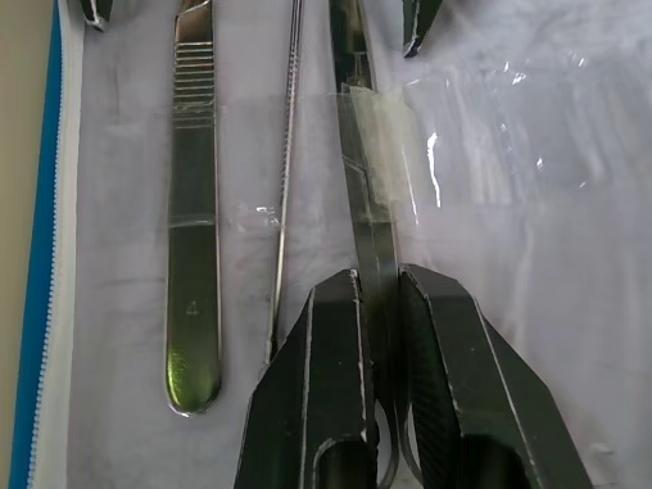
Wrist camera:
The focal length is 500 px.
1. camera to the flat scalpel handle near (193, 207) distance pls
112 mm.
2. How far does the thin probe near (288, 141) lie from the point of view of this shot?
119 mm.
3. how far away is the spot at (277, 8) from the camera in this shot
129 mm.
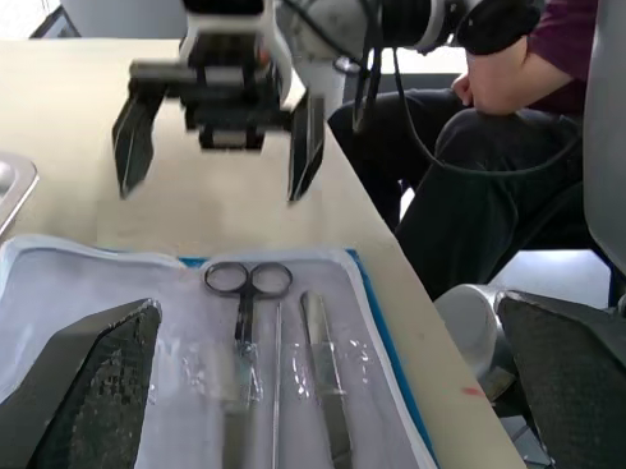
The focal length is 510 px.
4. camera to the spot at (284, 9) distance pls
342 mm.
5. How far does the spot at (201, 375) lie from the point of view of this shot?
202 mm.
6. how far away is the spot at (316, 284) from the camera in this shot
260 mm.
